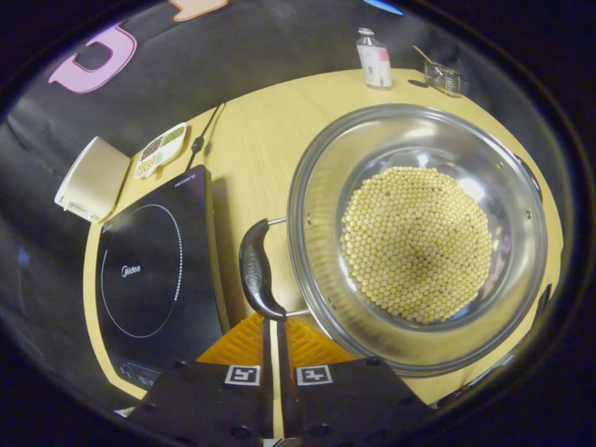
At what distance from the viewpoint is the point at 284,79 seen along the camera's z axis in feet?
1.27

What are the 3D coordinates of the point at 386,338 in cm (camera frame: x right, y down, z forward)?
(8.0, 10.9, 13.2)

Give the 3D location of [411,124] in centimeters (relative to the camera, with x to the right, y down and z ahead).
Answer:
(13.2, -12.5, 17.0)

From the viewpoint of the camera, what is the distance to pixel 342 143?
17.8 centimetres

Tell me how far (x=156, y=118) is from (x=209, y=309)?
53.6 centimetres

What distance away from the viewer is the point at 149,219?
0.20 m

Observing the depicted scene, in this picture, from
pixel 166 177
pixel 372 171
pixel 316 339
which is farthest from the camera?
pixel 166 177

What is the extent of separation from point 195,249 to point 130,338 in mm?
166

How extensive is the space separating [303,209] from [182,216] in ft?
0.45

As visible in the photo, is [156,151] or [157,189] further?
[156,151]

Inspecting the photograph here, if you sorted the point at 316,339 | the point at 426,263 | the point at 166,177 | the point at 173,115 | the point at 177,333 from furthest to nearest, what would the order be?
the point at 173,115 → the point at 166,177 → the point at 426,263 → the point at 177,333 → the point at 316,339

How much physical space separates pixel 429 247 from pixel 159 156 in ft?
1.63

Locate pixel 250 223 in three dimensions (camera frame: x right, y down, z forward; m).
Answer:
(-0.057, -0.001, 0.233)

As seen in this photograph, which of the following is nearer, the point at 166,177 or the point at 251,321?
the point at 251,321

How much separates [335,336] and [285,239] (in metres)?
0.13

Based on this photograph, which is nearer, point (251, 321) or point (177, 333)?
point (251, 321)

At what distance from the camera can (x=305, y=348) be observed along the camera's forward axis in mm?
84

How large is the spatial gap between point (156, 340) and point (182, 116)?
1.801ft

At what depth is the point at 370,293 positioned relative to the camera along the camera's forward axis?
6.58 inches

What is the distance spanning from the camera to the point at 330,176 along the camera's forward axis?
0.18 meters

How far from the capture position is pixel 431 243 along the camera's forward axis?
0.564 ft

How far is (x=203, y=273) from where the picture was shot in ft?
0.52

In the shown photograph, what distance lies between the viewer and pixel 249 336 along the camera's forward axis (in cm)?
9.3
